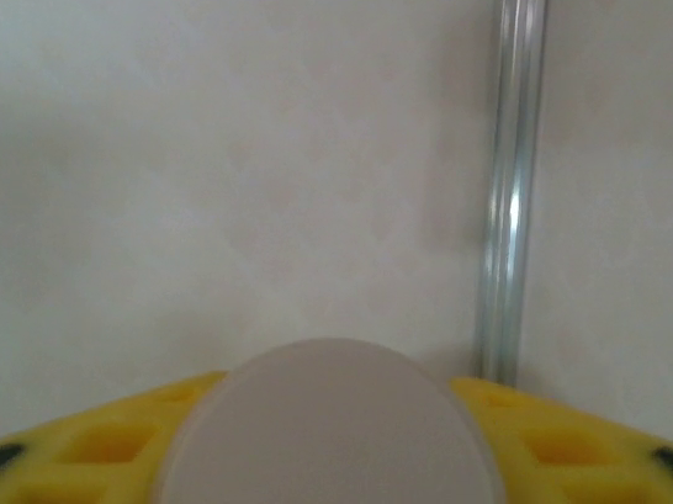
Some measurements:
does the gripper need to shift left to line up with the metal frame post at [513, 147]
No
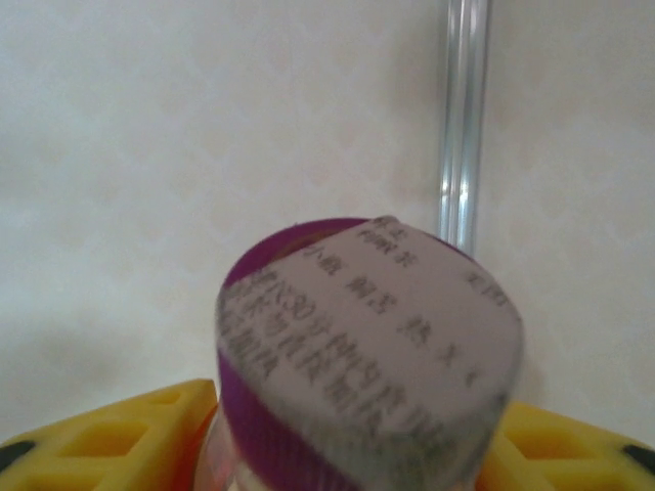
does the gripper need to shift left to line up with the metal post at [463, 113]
No
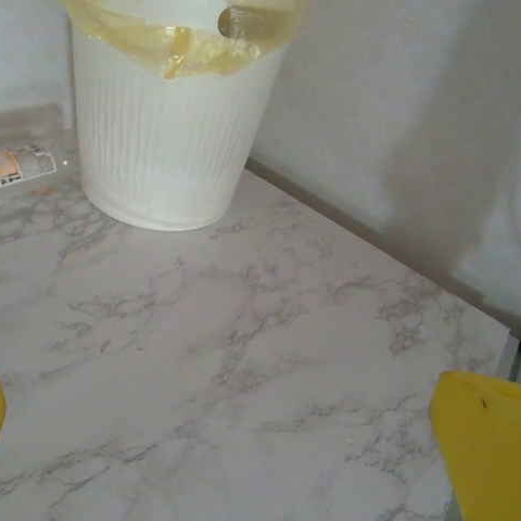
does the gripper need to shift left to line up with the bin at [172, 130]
Yes
